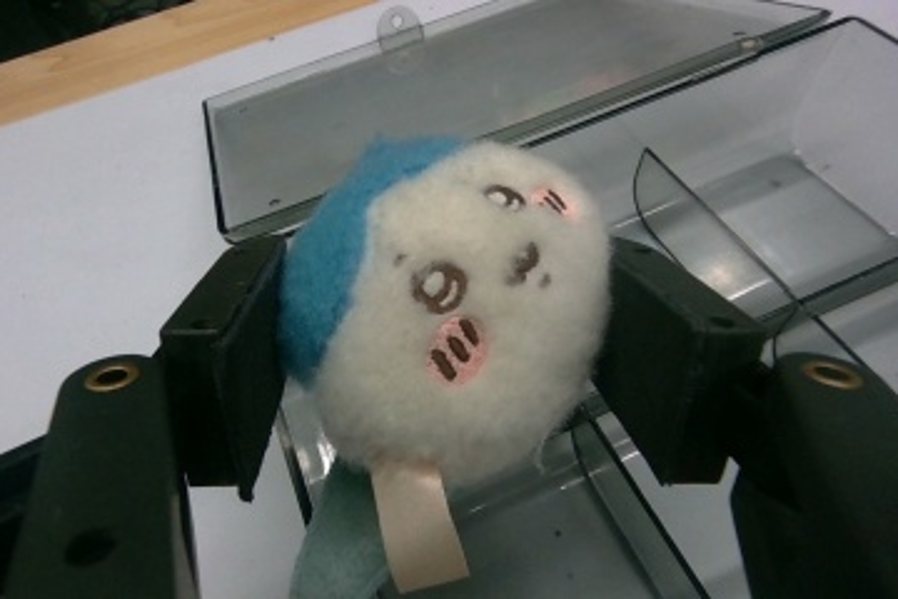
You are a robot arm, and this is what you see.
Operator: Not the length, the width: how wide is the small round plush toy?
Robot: 0.051 m
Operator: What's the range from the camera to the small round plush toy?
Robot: 0.076 m
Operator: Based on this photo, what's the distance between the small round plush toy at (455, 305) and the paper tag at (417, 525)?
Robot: 0.031 m
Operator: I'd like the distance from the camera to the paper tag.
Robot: 0.076 m
